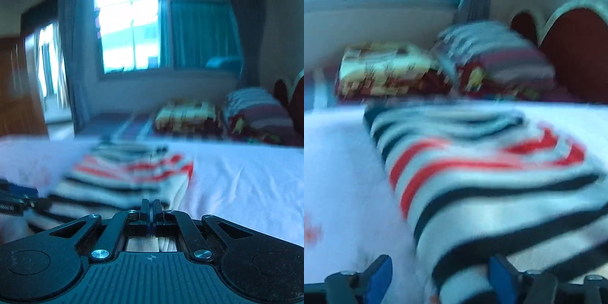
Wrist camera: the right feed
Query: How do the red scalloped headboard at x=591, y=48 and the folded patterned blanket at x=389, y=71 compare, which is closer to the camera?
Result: folded patterned blanket
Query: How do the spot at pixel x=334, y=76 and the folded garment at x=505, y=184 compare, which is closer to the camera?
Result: folded garment at x=505, y=184
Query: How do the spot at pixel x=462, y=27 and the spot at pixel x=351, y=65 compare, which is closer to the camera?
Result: spot at pixel x=351, y=65
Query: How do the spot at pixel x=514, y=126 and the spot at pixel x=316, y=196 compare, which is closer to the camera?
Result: spot at pixel x=316, y=196
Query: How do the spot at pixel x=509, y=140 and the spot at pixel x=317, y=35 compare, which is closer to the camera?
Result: spot at pixel x=509, y=140
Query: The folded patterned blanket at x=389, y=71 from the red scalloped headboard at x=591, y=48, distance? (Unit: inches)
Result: 42.2
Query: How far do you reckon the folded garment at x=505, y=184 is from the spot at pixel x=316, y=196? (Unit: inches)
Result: 6.6
